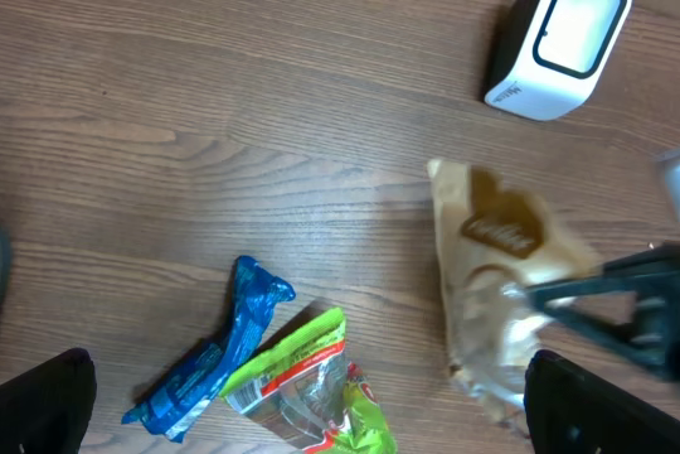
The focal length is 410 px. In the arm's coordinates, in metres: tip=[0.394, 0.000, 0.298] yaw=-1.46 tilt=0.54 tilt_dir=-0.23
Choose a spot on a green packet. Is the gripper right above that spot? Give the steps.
Green packet: at (297, 390)
Where the gripper would land: (242, 280)
Error right in the image ≈ 0.046 m
Error up in the image ≈ -0.092 m
Image right, in the arm's axes = (cos(yaw), sin(yaw)) = (cos(-1.46), sin(-1.46)) = (0.111, -0.994)
Image up, in the arm's axes = (-sin(yaw), cos(yaw)) = (0.994, 0.111)
Move = error right × image right + error up × image up = 0.046 × (0.111, -0.994) + (-0.092) × (0.994, 0.111) = (-0.086, -0.056) m
Goal = tip + move = (0.394, 0.000) + (-0.086, -0.056) = (0.308, -0.056) m
Distance to move = √((-0.086)² + (-0.056)²) = 0.103 m
Lined up (within 0.02 m)? 0.103 ≥ 0.02, so no
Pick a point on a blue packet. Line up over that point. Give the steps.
Blue packet: at (169, 410)
Where the gripper would land: (242, 280)
Error right in the image ≈ -0.061 m
Error up in the image ≈ -0.109 m
Image right, in the arm's axes = (cos(yaw), sin(yaw)) = (cos(-1.46), sin(-1.46)) = (0.111, -0.994)
Image up, in the arm's axes = (-sin(yaw), cos(yaw)) = (0.994, 0.111)
Move = error right × image right + error up × image up = -0.061 × (0.111, -0.994) + (-0.109) × (0.994, 0.111) = (-0.115, 0.049) m
Goal = tip + move = (0.394, 0.000) + (-0.115, 0.049) = (0.279, 0.049) m
Distance to move = √((-0.115)² + 0.049²) = 0.125 m
Lined up before moving (within 0.02 m)? 0.125 ≥ 0.02, so no
